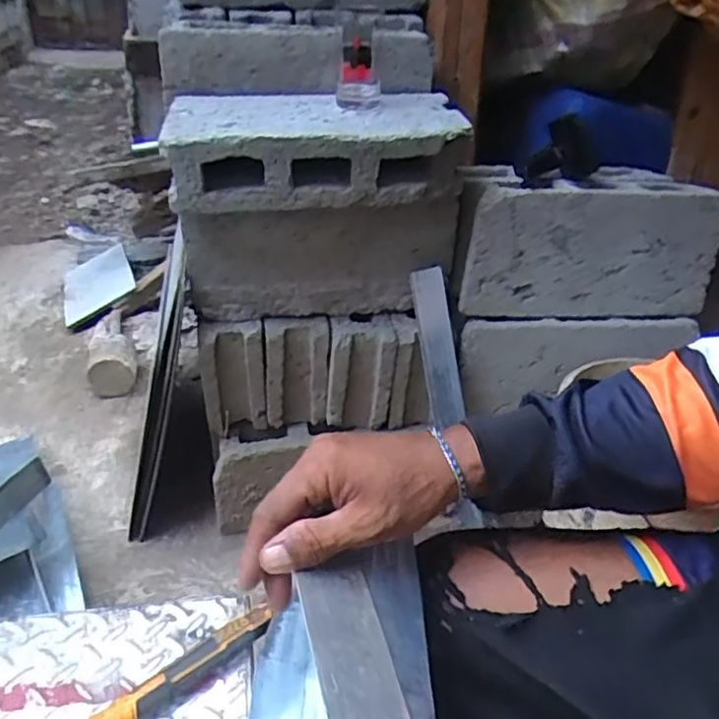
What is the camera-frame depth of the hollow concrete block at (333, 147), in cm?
91.5
